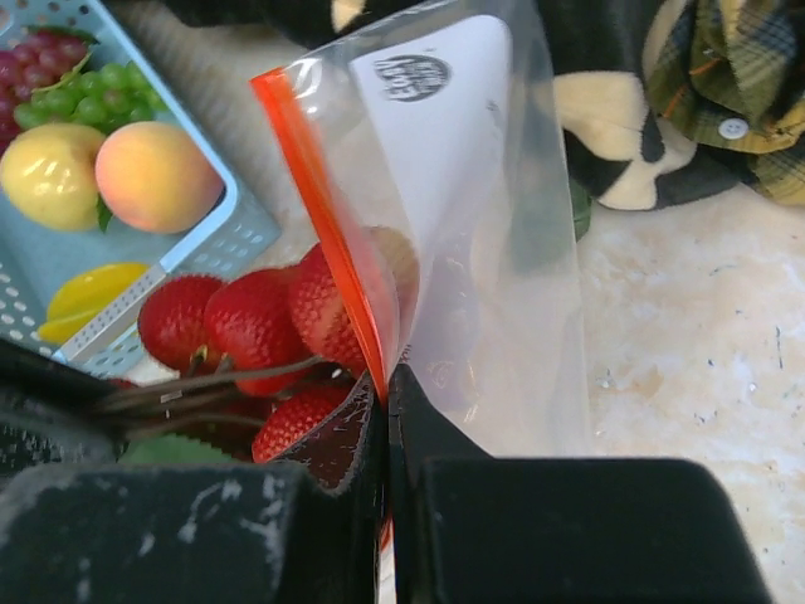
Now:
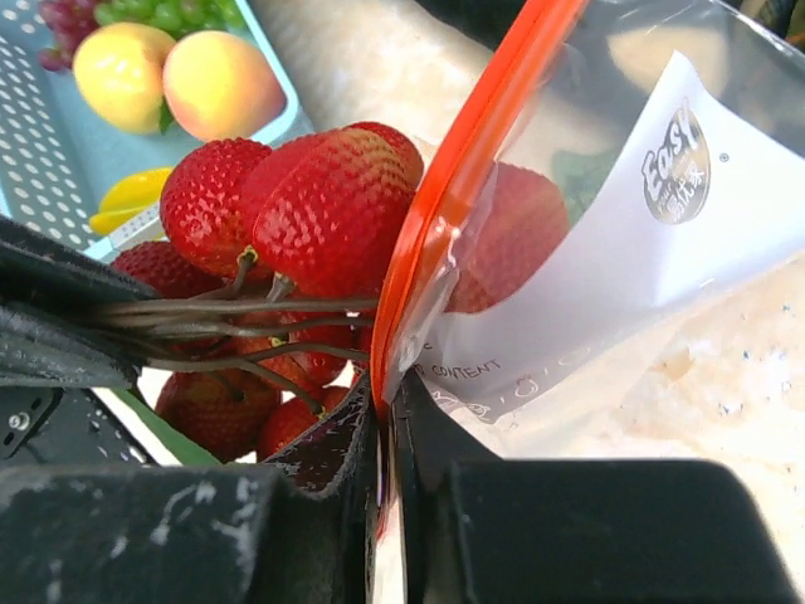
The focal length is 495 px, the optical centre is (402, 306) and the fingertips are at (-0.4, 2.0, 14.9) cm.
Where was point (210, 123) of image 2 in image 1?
[152, 215]
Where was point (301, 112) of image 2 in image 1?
[241, 194]
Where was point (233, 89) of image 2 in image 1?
[170, 180]
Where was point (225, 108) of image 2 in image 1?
[165, 199]
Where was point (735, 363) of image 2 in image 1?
[701, 372]
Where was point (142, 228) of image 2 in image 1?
[95, 337]
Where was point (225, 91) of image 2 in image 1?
[163, 182]
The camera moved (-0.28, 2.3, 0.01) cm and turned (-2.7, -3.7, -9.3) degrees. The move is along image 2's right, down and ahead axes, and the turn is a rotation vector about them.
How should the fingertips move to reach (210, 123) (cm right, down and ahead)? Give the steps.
Same point in image 1: (152, 215)
Lens distortion: small
With the camera's turn undone = (152, 215) rotated by (2.7, 3.7, 9.3) degrees = (207, 158)
Disparity in y = 158 - 123 = 35 px
Pixels from centre = 158 - 306 = -148 px
Depth = (focal length · move down - pixels from centre · move ahead) / disparity = (495 · 2.3 - (-148) · 0.01) / 35 = (1138.5 - (-1.48)) / 35 = 1139.98 / 35 = 32.6 cm
Right of the camera ≈ -12.8 cm
Down from the camera ≈ -12.1 cm
From the fingertips = (right, down, depth) - fingertips = (-12.8, -12.1, 32.6) - (-0.4, 2.0, 14.9) = (-12.4, -14.1, 17.7) cm
Between the fingers? no
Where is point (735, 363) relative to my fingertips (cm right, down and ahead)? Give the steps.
Same point in image 1: (701, 372)
Lens distortion: small
With the camera's turn undone = (701, 372) rotated by (2.7, 3.7, 9.3) degrees = (730, 402)
Disparity in y = 402 - 363 = 39 px
Pixels from centre = 402 - 306 = 96 px
Depth = (focal length · move down - pixels from centre · move ahead) / disparity = (495 · 2.3 - 96 · 0.01) / 39 = (1138.5 - 0.96) / 39 = 1137.54 / 39 = 29.2 cm
Right of the camera ≈ 19.9 cm
Down from the camera ≈ 3.4 cm
From the fingertips = (right, down, depth) - fingertips = (19.9, 3.4, 29.2) - (-0.4, 2.0, 14.9) = (20.3, 1.4, 14.3) cm
Between the fingers? no
